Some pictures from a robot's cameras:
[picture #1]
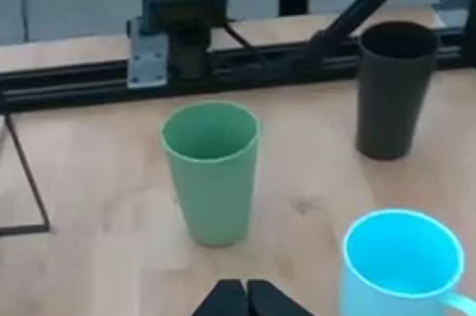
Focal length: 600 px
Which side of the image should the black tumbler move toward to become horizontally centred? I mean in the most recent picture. left
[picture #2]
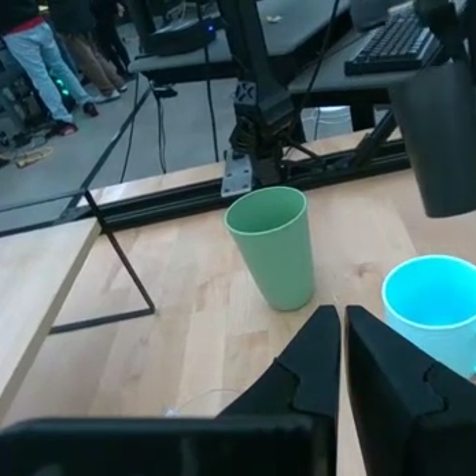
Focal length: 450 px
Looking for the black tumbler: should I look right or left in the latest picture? right
